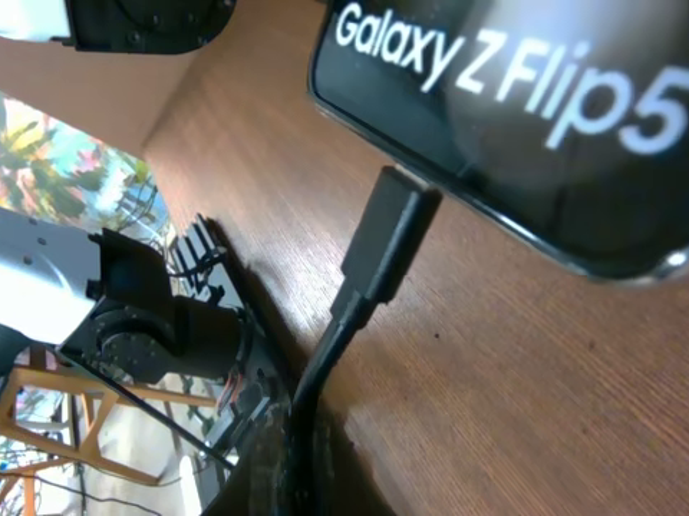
Taking depth into account, what's the distance between the spot at (263,267) and the spot at (81,198)?
[a] 241.7 centimetres
[b] 503.8 centimetres
a
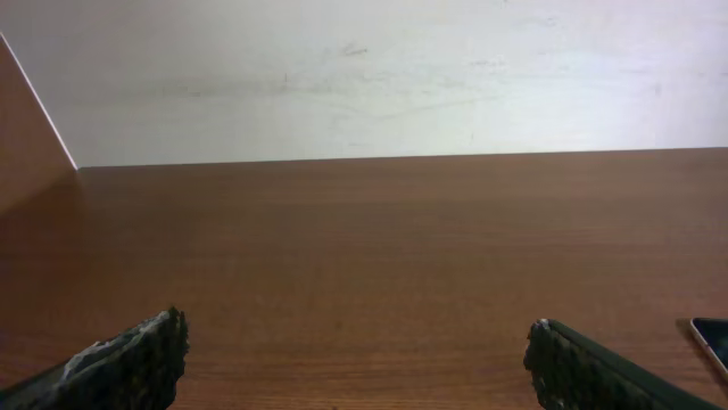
Taking depth into account, what's the distance between the spot at (431,260) and the spot at (659,113)?
[a] 66.0 centimetres
[b] 33.6 centimetres
[c] 23.9 centimetres
[d] 47.1 centimetres
d
